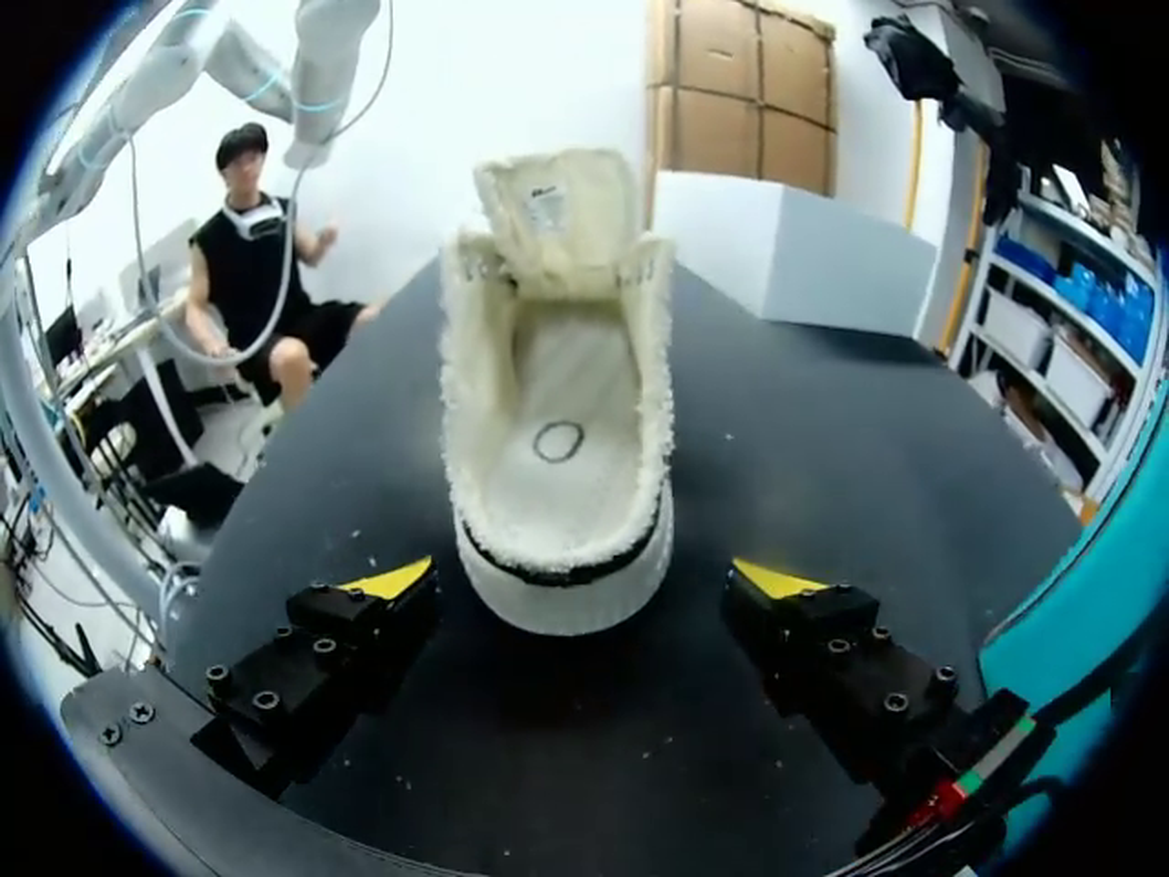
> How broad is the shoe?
76 millimeters
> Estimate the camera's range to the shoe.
193 millimeters
